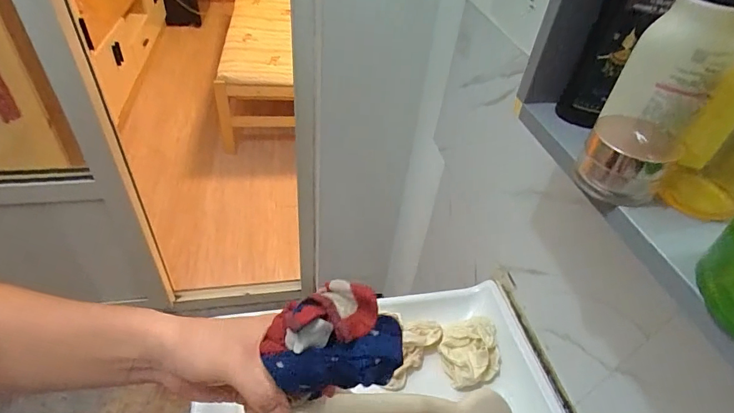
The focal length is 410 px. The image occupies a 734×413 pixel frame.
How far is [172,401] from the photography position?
1294 mm

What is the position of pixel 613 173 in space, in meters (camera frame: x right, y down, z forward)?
(0.180, -0.024, 0.302)

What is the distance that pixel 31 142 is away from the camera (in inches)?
49.17

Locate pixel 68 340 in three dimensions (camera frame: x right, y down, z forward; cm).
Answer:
(-22.5, 10.1, 31.0)

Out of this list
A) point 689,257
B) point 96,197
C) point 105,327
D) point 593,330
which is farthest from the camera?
point 96,197

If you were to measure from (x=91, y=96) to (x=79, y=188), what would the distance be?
1.233ft

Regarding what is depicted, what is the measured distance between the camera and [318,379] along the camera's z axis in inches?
10.62

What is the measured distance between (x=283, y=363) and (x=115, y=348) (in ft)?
0.45

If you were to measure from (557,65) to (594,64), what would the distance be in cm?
3.2

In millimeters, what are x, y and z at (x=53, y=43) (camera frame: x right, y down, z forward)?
(-636, -331, 835)

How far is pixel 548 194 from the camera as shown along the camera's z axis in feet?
1.79

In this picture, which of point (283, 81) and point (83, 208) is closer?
point (83, 208)

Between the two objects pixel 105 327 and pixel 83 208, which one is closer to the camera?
pixel 105 327

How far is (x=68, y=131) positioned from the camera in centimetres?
131.0

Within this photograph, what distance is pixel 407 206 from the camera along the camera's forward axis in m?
1.10

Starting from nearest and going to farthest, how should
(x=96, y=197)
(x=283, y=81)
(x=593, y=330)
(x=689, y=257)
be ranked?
(x=689, y=257) → (x=593, y=330) → (x=96, y=197) → (x=283, y=81)

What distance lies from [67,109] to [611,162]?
3.544ft

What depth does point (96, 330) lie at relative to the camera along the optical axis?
312 millimetres

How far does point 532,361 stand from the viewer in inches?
23.94

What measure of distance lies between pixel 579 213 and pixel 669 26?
0.24m

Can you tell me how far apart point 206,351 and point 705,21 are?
0.42 m

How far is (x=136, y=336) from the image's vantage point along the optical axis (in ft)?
1.02

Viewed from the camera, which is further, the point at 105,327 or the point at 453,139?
the point at 453,139
